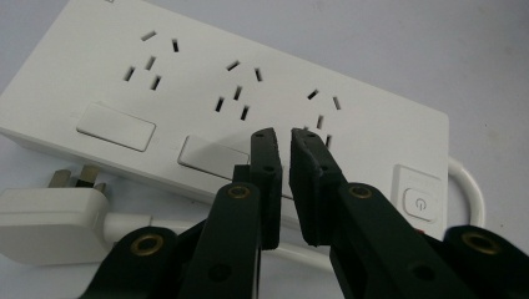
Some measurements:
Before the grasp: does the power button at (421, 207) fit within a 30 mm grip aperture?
Yes

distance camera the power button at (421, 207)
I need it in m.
It's roughly 0.131 m from the lens.

